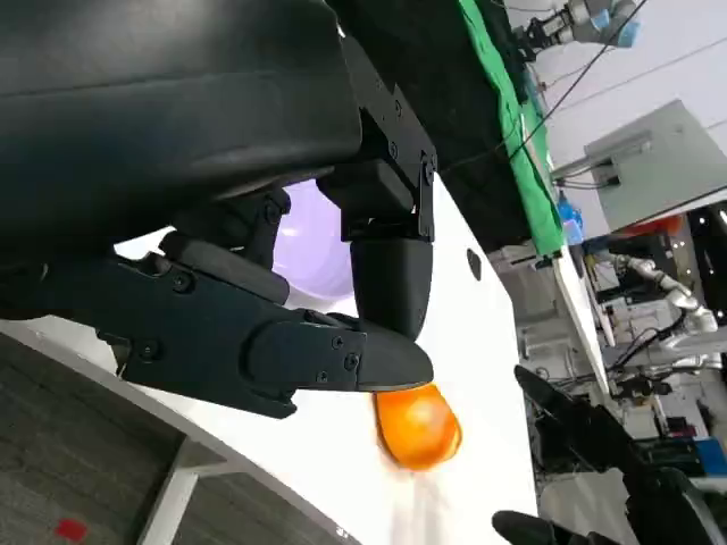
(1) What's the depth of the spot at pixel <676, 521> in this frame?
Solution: roughly 26.0 cm
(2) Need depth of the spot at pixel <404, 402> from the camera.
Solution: roughly 37.0 cm
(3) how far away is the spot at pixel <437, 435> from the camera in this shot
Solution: roughly 36.9 cm
